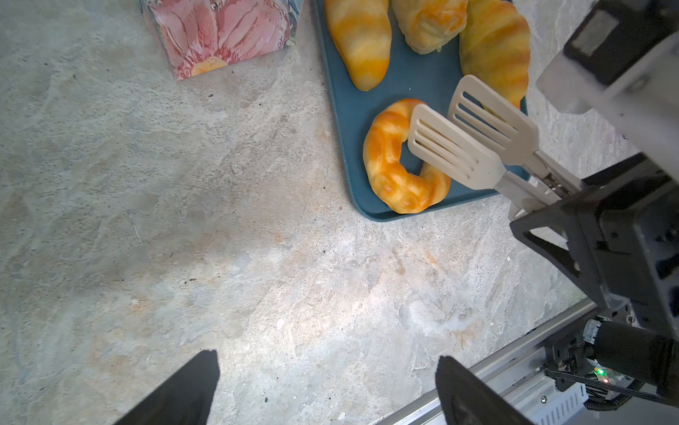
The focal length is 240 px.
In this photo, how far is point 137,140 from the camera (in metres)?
0.184

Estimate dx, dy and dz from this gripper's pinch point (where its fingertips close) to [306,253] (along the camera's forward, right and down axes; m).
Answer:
(0.134, -0.020, -0.026)

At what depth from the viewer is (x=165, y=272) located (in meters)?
0.190

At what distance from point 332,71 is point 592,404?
0.574m

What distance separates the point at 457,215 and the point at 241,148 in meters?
0.253

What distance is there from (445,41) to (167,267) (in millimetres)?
327

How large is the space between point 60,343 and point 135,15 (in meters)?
0.234

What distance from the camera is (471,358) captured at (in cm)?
29.4

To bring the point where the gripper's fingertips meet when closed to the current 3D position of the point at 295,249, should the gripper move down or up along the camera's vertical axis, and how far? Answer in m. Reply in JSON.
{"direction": "up", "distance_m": 0.029}

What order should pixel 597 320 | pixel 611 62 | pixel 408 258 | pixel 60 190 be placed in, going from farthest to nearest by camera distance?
pixel 597 320 > pixel 408 258 > pixel 60 190 > pixel 611 62

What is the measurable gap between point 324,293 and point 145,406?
0.583ft

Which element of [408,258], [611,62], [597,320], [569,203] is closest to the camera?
[611,62]

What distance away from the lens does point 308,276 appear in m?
0.228

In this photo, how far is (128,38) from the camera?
0.601ft

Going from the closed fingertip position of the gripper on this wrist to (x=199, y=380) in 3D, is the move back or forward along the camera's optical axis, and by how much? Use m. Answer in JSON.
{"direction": "back", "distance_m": 0.019}

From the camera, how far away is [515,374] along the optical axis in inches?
12.45

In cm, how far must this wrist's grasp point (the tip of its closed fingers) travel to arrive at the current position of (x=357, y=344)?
16.6

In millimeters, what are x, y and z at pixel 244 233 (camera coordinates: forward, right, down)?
(209, -74, 7)

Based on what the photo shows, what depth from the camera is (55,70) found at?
0.169 meters

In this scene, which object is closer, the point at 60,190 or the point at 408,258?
the point at 60,190

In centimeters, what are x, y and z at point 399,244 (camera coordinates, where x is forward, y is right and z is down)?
(26.2, 7.8, 2.0)

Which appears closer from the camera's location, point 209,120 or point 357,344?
point 209,120

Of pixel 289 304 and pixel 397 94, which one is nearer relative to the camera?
pixel 289 304

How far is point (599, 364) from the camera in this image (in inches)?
13.33

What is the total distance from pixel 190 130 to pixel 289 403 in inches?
9.50

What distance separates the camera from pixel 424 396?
0.271 meters

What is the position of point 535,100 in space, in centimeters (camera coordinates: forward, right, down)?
(33.7, 29.4, -16.6)
